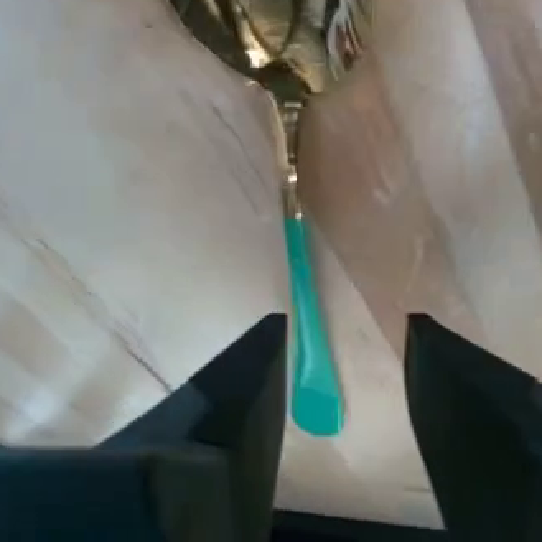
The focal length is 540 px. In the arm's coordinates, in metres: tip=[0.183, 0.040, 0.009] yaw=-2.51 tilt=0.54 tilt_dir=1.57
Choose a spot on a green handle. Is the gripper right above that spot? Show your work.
Green handle: pixel (302, 320)
Where the gripper would land: (373, 267)
Offset right in the image ≈ -0.016 m
Offset up in the image ≈ -0.022 m
Image right, in the arm's axes = (cos(yaw), sin(yaw)) = (cos(-2.51), sin(-2.51)) = (-0.807, -0.590)
Image up, in the arm's axes = (-sin(yaw), cos(yaw)) = (0.590, -0.807)
Move = offset right × image right + offset up × image up = -0.016 × (-0.807, -0.590) + (-0.022) × (0.590, -0.807) = (0.000, 0.027) m
New position = tip + move = (0.183, 0.040) + (0.000, 0.027) = (0.183, 0.067) m
Distance to move = √(0.000² + 0.027²) = 0.027 m
Lined up (within 0.02 m)? 0.027 ≥ 0.02, so no
